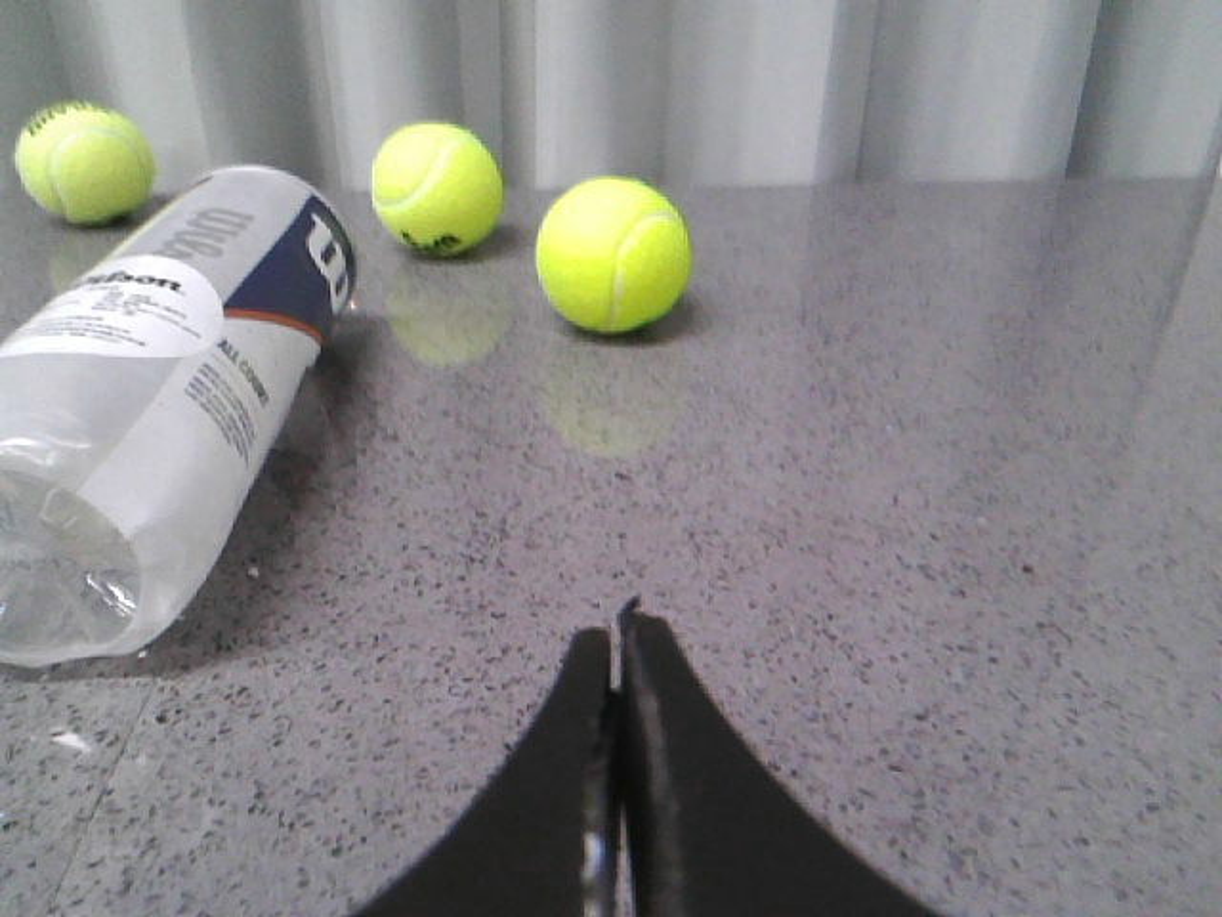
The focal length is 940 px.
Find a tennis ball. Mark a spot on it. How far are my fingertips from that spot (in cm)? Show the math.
Where the fingertips would meet: at (628, 694), depth ~ 11.7 cm
Tennis ball: at (440, 190), depth ~ 48.4 cm
Forward = object depth - fingertip depth = 48.4 - 11.7 = 36.7 cm
Right of the fingertips ~ -8.8 cm
Down from the fingertips ~ -15.8 cm
Straight-line distance = sqrt(forward**2 + right**2 + down**2) = sqrt(36.7**2 + (-8.8)**2 + (-15.8)**2) = 40.9 cm
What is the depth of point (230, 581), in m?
0.273
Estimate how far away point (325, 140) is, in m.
0.651
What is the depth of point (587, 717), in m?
0.089
